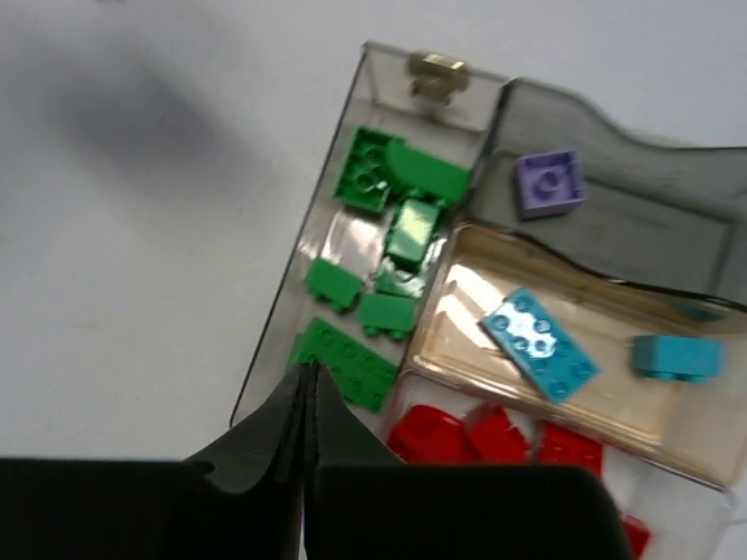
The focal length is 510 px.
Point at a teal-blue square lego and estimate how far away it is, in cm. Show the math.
Position in the image: (537, 344)
Endpoints: (502, 305), (577, 389)
Size in pixels = sqrt((577 - 502)^2 + (389 - 305)^2) = 113 px
Physical size ≈ 6.2 cm
Depth = focal length * physical size / size in pixels = 510 * 6.2 / 113 = 28.0 cm
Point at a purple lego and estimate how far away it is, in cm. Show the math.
Position in the image: (549, 178)
Endpoints: (518, 188), (584, 179)
Size in pixels = sqrt((584 - 518)^2 + (188 - 179)^2) = 67 px
Physical size ≈ 3.6 cm
Depth = focal length * physical size / size in pixels = 510 * 3.6 / 67 = 27.4 cm
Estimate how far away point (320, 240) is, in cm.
32.9
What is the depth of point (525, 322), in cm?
29.0
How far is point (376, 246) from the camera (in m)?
0.328
